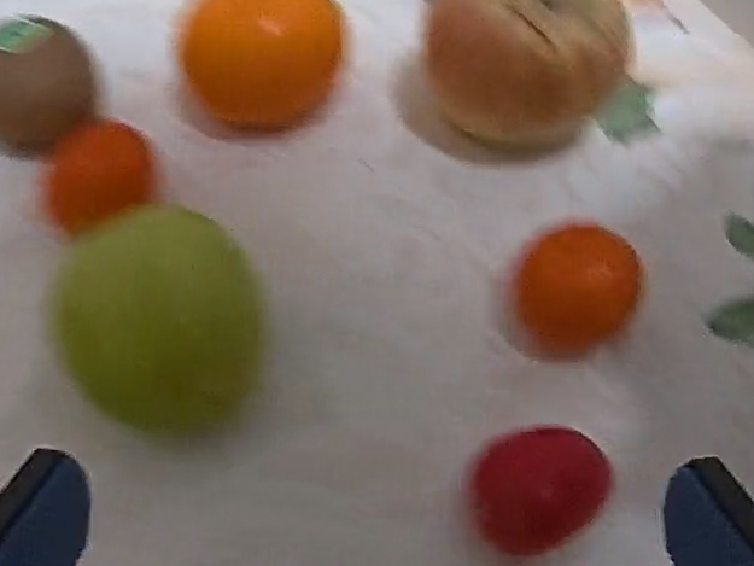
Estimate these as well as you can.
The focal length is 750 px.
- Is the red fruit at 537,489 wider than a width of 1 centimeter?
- Yes
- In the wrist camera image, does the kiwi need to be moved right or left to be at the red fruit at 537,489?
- Right
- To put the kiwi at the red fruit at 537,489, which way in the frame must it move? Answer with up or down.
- Down
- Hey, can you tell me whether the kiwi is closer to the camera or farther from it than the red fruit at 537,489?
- Farther
